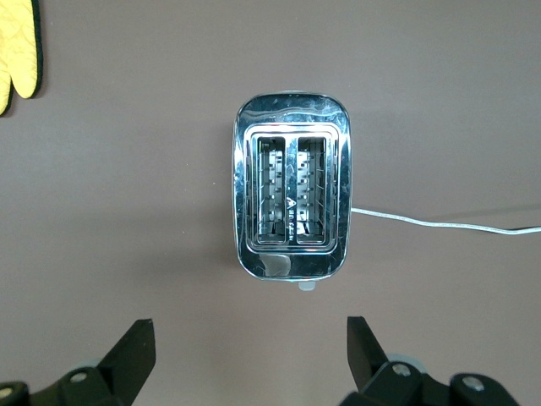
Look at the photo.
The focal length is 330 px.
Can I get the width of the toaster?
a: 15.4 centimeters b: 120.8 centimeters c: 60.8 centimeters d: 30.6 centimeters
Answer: a
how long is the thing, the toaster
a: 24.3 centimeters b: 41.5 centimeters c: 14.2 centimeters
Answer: a
